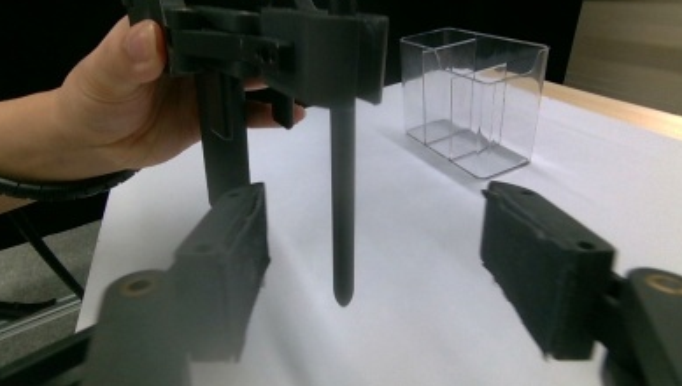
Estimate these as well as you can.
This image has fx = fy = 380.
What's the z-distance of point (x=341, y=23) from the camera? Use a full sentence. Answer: The estimated depth of point (x=341, y=23) from the camera is 9.1 cm.
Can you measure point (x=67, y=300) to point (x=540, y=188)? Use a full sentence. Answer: The distance from point (x=67, y=300) to point (x=540, y=188) is 154.8 cm.
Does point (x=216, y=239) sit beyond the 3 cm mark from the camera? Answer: Yes.
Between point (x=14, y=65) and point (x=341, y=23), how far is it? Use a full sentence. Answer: A string stretched from point (x=341, y=23) to point (x=14, y=65) would measure 111.3 cm.
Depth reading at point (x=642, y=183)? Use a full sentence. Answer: As far as I can tell, point (x=642, y=183) is 28.9 cm from the camera.
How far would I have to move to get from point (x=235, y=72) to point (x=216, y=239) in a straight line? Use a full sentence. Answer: Point (x=235, y=72) and point (x=216, y=239) sit about 7.2 cm from each other.
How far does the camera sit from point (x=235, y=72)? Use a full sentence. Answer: From the viewpoint of this photo, point (x=235, y=72) is 12.5 cm away.
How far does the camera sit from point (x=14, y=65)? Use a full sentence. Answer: The range from the camera to point (x=14, y=65) is 87.2 cm.
